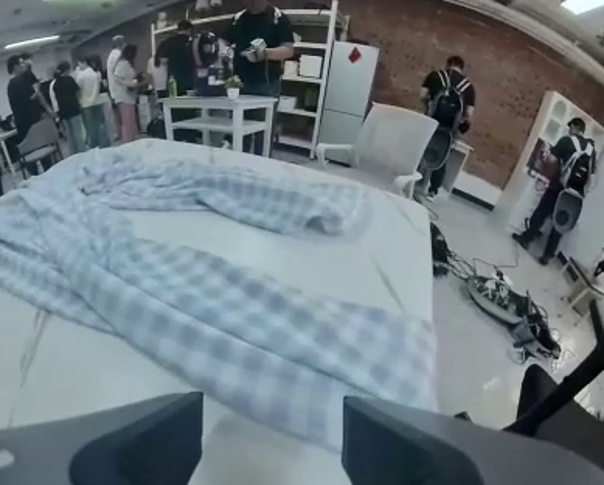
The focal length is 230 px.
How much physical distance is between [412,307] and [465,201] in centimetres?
381.2

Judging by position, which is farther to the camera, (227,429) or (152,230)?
(152,230)

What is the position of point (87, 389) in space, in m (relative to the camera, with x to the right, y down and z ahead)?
(-0.126, 0.083, 0.087)

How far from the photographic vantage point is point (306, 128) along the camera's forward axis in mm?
3382

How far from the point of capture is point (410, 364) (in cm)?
13.9

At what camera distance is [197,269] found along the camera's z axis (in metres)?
0.174

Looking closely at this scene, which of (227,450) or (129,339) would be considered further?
(129,339)

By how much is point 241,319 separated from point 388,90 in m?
3.832

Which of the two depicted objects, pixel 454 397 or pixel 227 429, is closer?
pixel 227 429

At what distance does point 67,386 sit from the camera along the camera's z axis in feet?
0.274

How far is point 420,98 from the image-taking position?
2919mm

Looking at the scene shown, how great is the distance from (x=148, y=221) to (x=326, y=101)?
126.58 inches

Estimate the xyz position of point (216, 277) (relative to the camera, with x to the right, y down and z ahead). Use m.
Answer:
(-0.066, 0.026, 0.170)

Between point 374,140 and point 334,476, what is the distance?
1654mm

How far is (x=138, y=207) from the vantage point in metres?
0.257

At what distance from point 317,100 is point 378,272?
132.81 inches

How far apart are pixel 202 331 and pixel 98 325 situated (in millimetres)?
80

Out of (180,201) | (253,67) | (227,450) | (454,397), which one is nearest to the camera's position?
(227,450)

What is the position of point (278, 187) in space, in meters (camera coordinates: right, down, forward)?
(-0.025, -0.062, 0.262)

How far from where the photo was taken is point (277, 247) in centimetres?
23.0

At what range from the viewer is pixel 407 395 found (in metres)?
0.127

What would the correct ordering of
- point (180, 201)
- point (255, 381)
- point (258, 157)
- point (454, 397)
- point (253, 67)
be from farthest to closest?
point (253, 67), point (454, 397), point (258, 157), point (180, 201), point (255, 381)

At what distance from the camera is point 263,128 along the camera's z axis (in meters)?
1.949
